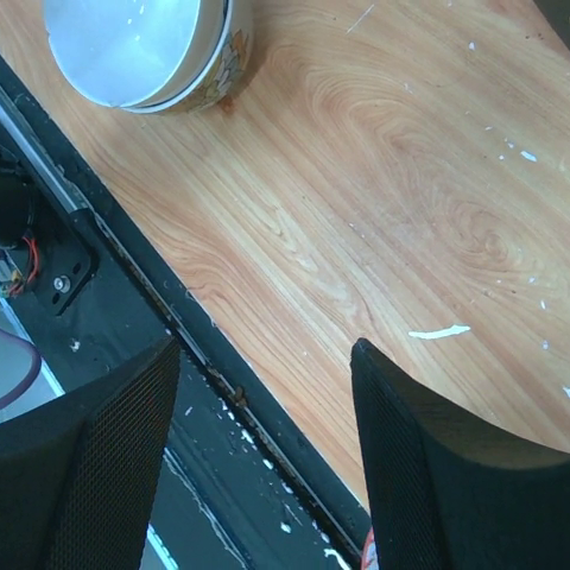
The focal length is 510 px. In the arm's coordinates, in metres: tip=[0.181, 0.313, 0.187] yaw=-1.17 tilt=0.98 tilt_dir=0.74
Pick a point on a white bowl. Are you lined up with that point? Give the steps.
White bowl: at (122, 42)
Where the gripper would land if it went straight down: (404, 324)
Error right in the picture ≈ -0.166 m
Error up in the picture ≈ 0.179 m
Picture right, in the arm's axes = (cos(yaw), sin(yaw)) = (cos(-1.17), sin(-1.17)) = (0.390, -0.921)
Picture up, in the arm's axes = (-sin(yaw), cos(yaw)) = (0.921, 0.390)
Move = error right × picture right + error up × picture up = -0.166 × (0.390, -0.921) + 0.179 × (0.921, 0.390) = (0.100, 0.223) m
Target = tip + move = (0.181, 0.313) + (0.100, 0.223) = (0.281, 0.536) m
Distance to move = √(0.100² + 0.223²) = 0.244 m
Lined up (within 0.02 m)? 0.244 ≥ 0.02, so no
